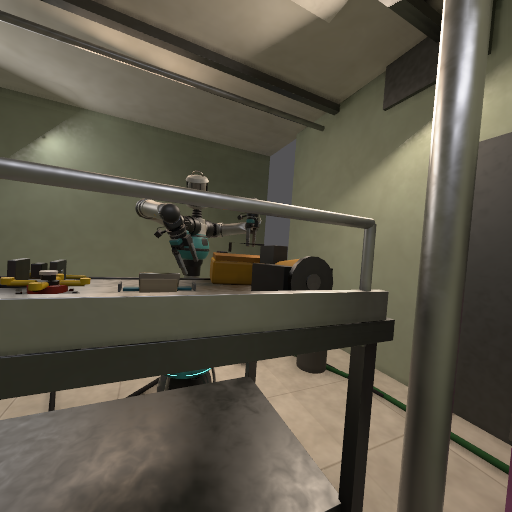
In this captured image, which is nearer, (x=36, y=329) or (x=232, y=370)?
(x=36, y=329)

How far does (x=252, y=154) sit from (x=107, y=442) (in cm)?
463.1

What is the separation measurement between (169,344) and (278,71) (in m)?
2.979

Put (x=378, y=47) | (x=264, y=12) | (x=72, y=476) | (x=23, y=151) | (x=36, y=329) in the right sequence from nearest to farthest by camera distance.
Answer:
(x=36, y=329) < (x=72, y=476) < (x=264, y=12) < (x=378, y=47) < (x=23, y=151)

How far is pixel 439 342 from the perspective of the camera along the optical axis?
0.597m

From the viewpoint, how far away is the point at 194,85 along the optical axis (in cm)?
247.7

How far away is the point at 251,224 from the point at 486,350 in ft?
5.801

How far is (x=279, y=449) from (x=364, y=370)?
1.671ft

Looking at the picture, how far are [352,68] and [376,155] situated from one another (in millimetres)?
899

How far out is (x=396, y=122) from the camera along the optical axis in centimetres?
224.6

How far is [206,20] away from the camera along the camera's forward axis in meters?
1.982

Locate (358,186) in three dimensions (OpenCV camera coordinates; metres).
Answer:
(1.135, -0.770, 2.618)

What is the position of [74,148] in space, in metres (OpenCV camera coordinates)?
(-2.655, -1.573, 3.458)

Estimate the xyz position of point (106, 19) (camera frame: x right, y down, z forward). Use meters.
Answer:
(-1.212, -1.918, 1.917)

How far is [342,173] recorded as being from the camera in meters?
2.846

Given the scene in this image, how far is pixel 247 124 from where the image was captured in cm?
360.5

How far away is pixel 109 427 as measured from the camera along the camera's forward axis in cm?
93.7

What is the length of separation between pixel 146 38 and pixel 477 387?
3751 millimetres

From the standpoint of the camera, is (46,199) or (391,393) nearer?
(391,393)

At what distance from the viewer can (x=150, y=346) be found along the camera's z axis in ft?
1.317

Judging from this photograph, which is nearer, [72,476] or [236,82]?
[72,476]

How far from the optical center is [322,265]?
32.39 inches

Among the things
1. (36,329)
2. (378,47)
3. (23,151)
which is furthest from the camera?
(23,151)
